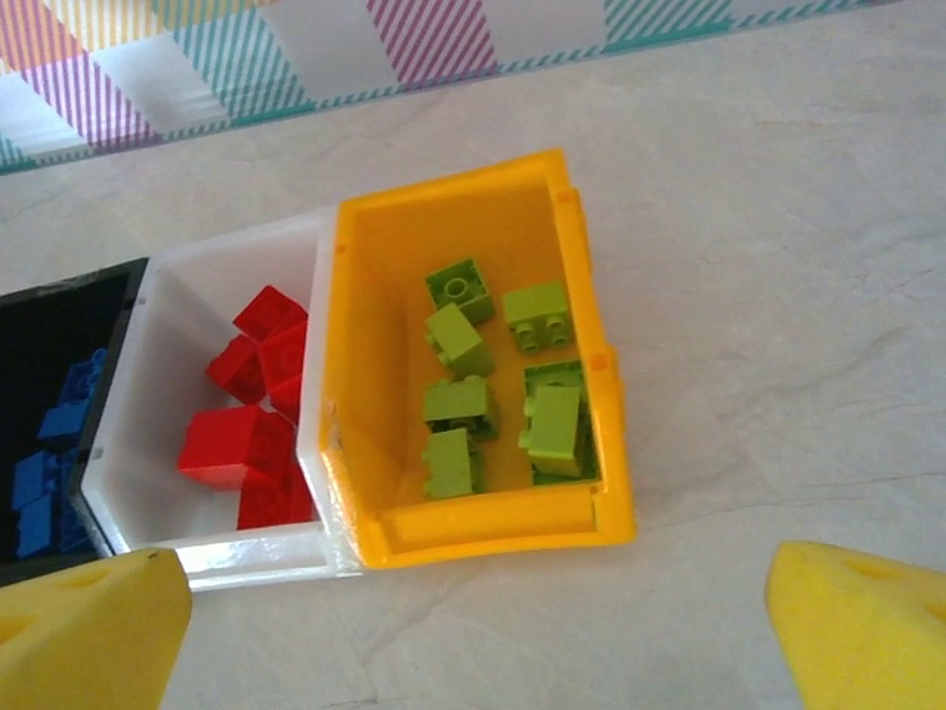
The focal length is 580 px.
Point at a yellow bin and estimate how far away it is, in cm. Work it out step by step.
Pixel: (510, 215)
Edge pixels: (445, 177), (485, 554)
Size in pixels = √((485 - 445)² + (554 - 177)²) = 379 px
Actual size ≈ 18.1 cm
Depth = focal length · actual size / size in pixels = 580 · 18.1 / 379 = 27.7 cm
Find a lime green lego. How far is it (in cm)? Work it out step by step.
Pixel: (458, 284)
Edge pixels: (435, 307), (485, 285)
Size in pixels = √((485 - 435)² + (307 - 285)²) = 55 px
Actual size ≈ 3.1 cm
Depth = focal length · actual size / size in pixels = 580 · 3.1 / 55 = 32.7 cm
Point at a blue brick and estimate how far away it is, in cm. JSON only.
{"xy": [37, 514], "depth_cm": 32.3}
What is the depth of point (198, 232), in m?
0.46
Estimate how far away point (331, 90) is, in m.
0.51
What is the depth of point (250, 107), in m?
0.53
